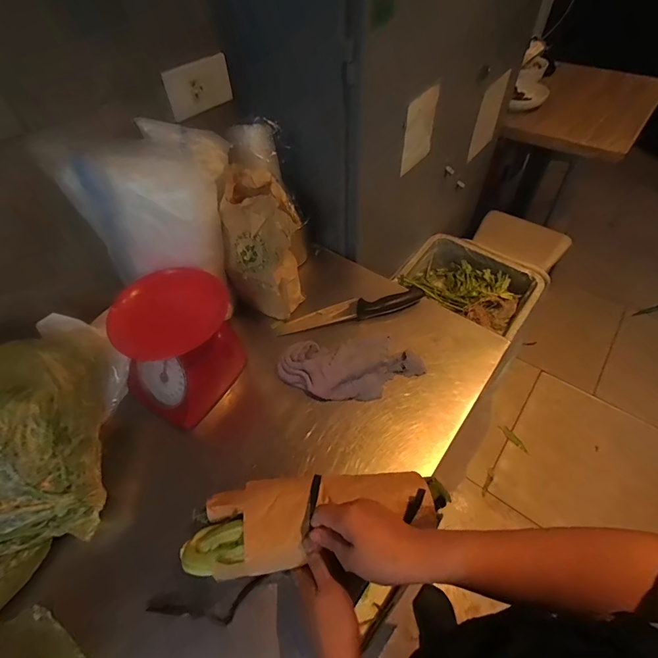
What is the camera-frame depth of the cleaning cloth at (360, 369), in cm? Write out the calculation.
Edge pixels: (277, 373), (425, 367)
Physical size across the line of sight ≈ 25.2 cm
Apparent size = sqrt((425 - 277)^2 + (373 - 367)^2) = 148 px
Focal length ≈ 370 px
Distance = focal length * physical size / apparent size = 370 * 25.2 / 148 = 63.0 cm
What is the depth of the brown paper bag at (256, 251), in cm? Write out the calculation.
Edge pixels: (255, 168), (273, 318)
Physical size across the line of sight ≈ 26.3 cm
Apparent size = sqrt((273 - 255)^2 + (318 - 168)^2) = 151 px
Distance = focal length * physical size / apparent size = 370 * 26.3 / 151 = 64.4 cm
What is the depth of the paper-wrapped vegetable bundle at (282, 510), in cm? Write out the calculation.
Edge pixels: (179, 550), (431, 492)
Physical size across the line of sight ≈ 30.5 cm
Apparent size = sqrt((431 - 179)^2 + (550 - 492)^2) = 259 px
Distance = focal length * physical size / apparent size = 370 * 30.5 / 259 = 43.6 cm
